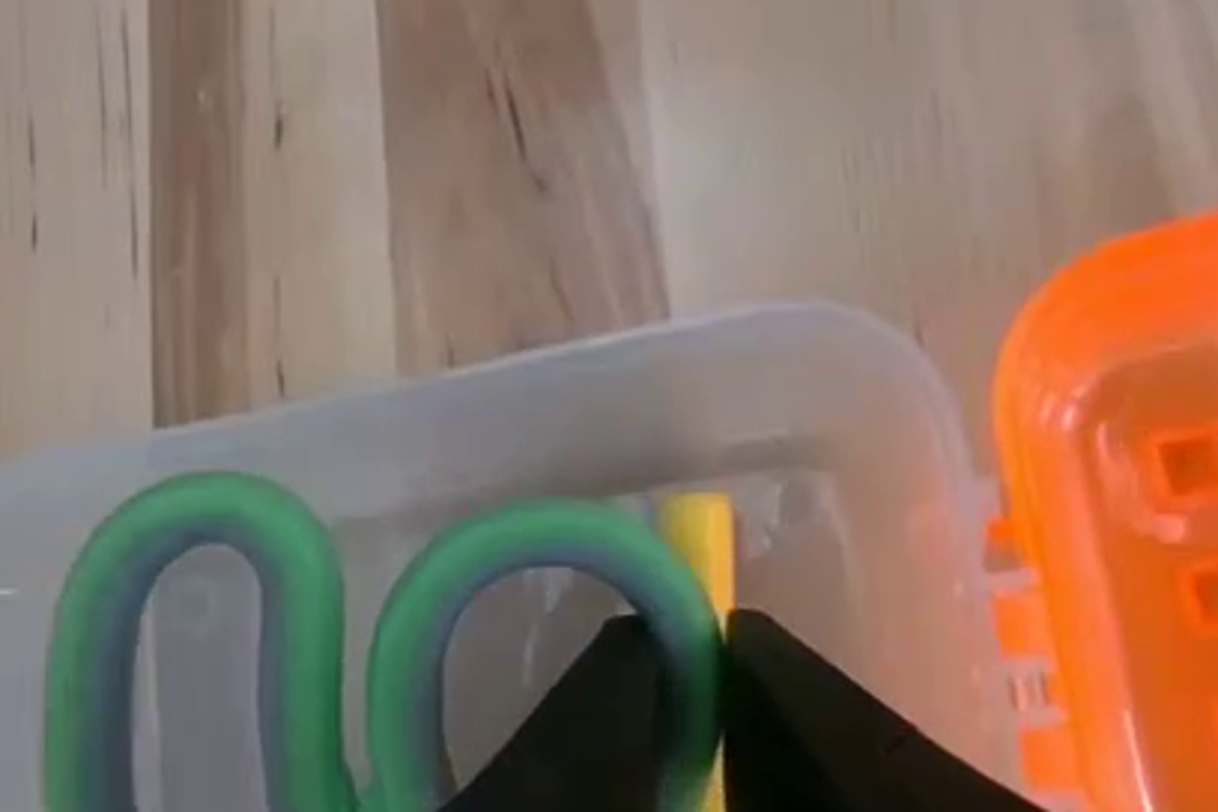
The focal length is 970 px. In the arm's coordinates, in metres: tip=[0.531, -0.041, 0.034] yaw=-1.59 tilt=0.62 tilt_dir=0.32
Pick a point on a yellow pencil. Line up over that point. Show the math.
Yellow pencil: at (711, 529)
Where the gripper would land: (709, 658)
Gap right in the image ≈ 0.003 m
Gap up in the image ≈ 0.015 m
Image right, in the arm's axes = (cos(yaw), sin(yaw)) = (cos(-1.59), sin(-1.59)) = (-0.019, -1.000)
Image up, in the arm's axes = (-sin(yaw), cos(yaw)) = (1.000, -0.019)
Move = gap right · image right + gap up · image up = 0.003 · (-0.019, -1.000) + 0.015 · (1.000, -0.019) = (0.015, -0.003) m
Goal = tip + move = (0.531, -0.041) + (0.015, -0.003) = (0.546, -0.044) m
Length of the move = √(0.015² + (-0.003)²) = 0.015 m
Lined up already (within 0.02 m)? 0.015 < 0.02, so yes
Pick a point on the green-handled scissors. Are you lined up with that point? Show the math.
Green-handled scissors: at (308, 664)
Where the gripper would land: (709, 658)
Gap right in the image ≈ -0.043 m
Gap up in the image ≈ -0.002 m
Image right, in the arm's axes = (cos(yaw), sin(yaw)) = (cos(-1.59), sin(-1.59)) = (-0.019, -1.000)
Image up, in the arm's axes = (-sin(yaw), cos(yaw)) = (1.000, -0.019)
Move = gap right · image right + gap up · image up = -0.043 · (-0.019, -1.000) + (-0.002) · (1.000, -0.019) = (-0.001, 0.043) m
Goal = tip + move = (0.531, -0.041) + (-0.001, 0.043) = (0.530, 0.002) m
Length of the move = √((-0.001)² + 0.043²) = 0.043 m
Lined up (within 0.02 m)? 0.043 ≥ 0.02, so no
